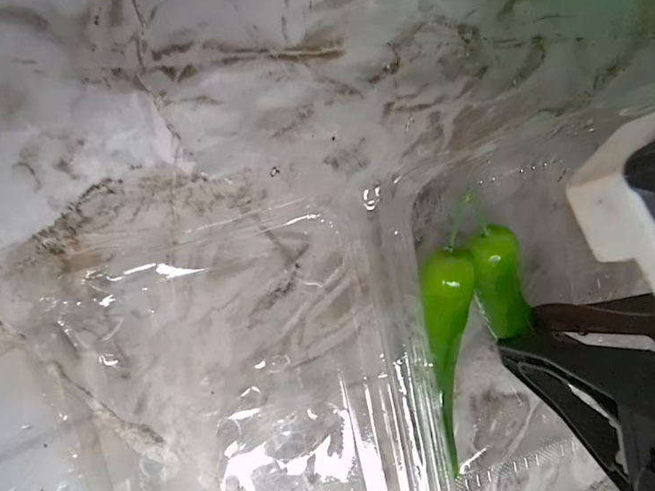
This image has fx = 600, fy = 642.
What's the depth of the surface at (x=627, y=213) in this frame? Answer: 164mm
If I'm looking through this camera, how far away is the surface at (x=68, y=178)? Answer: 222mm
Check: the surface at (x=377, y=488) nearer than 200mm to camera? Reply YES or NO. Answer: NO
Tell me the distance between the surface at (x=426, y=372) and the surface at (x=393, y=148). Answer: 96mm
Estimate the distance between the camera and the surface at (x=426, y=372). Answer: 279mm
